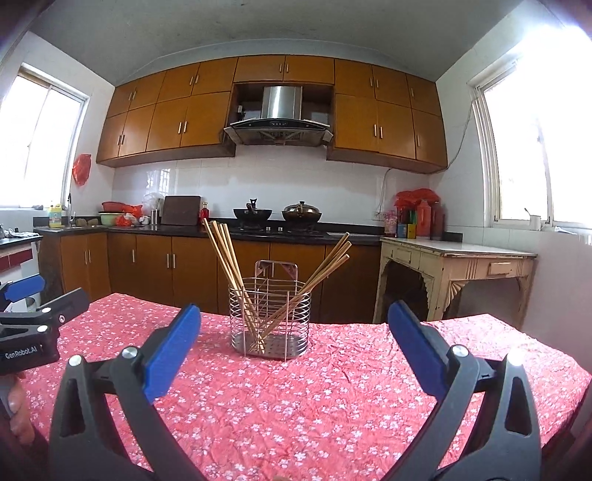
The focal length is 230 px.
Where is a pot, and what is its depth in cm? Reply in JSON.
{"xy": [300, 212], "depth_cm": 173.0}
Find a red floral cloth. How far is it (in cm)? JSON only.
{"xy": [340, 411], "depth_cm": 24.6}
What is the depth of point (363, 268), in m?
1.589
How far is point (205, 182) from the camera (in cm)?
210.4
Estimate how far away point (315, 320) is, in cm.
162.9
